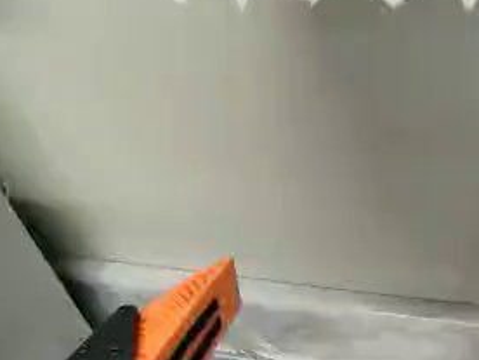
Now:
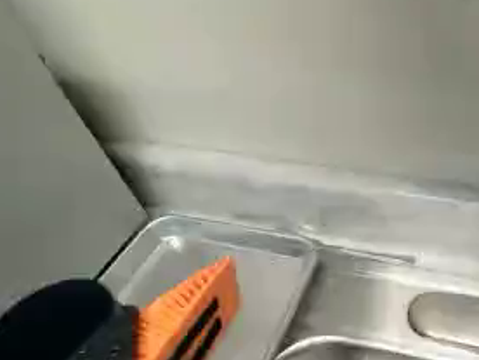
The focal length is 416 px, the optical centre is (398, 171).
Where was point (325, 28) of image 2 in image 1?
[279, 158]
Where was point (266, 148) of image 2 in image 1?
hidden
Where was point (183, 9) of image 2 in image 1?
[147, 141]
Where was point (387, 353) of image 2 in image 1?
out of view
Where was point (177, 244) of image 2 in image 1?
out of view
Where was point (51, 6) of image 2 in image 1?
[21, 137]
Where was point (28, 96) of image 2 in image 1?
out of view
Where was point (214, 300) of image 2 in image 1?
on the gripper
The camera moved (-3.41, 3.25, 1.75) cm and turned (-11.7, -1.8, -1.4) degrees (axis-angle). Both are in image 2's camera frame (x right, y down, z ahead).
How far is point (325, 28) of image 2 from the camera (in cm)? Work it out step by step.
Match in image 1: (279, 158)
Lens distortion: small
With the camera's turn undone = (279, 158) rotated by (11.7, 1.8, 1.4) degrees = (291, 69)
Disparity in y = 69 - 28 = 41 px
Pixels from centre = 69 - 171 = -102 px
Depth = (focal length * move down - pixels from centre * move ahead) / disparity = (416 * 3.25 - (-102) * 1.75) / 41 = (1352 - (-178.5)) / 41 = 1530.5 / 41 = 37.3 cm
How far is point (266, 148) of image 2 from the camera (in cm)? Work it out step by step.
Match in image 1: hidden, so can't triangulate
Depth by eye: about 50.0 cm
